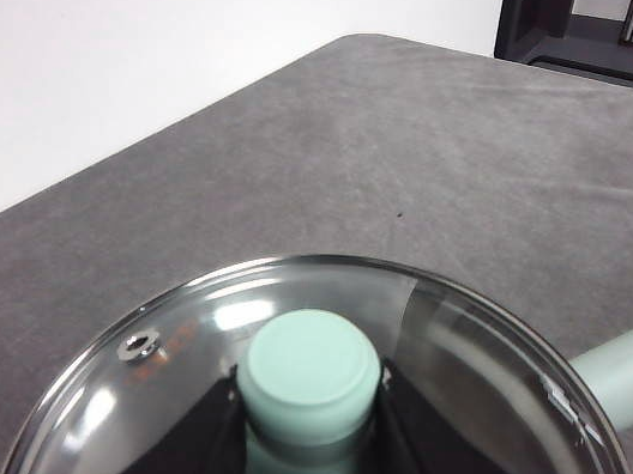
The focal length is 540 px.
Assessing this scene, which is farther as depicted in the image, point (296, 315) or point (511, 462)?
point (511, 462)

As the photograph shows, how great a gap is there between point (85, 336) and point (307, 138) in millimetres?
303

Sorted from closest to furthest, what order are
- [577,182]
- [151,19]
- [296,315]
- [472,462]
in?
[472,462], [296,315], [577,182], [151,19]

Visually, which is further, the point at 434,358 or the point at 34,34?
the point at 34,34

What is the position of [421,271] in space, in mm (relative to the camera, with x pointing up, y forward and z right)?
(-13, 199, 38)

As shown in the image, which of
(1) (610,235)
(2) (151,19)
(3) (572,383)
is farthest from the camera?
(2) (151,19)

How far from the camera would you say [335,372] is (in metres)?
0.108

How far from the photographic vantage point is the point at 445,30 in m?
1.064

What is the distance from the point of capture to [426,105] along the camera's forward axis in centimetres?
61.8

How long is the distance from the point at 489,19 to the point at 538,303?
3.373ft

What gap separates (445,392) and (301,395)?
91mm

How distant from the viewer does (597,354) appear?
7.86 inches

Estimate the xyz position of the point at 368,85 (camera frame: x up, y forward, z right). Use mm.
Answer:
(183, 665, 63)

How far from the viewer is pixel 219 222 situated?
1.503ft

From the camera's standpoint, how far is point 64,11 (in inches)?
18.10

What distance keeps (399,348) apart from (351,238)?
9.86 inches

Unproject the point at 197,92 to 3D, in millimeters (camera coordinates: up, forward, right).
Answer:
(161, 611, -133)

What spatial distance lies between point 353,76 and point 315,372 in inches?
24.61

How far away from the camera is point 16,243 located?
1.450 ft

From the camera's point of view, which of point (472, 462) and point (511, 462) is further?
point (511, 462)

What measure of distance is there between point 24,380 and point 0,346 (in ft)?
0.126

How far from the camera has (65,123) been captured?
49.7 centimetres

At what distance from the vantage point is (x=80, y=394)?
0.539 feet
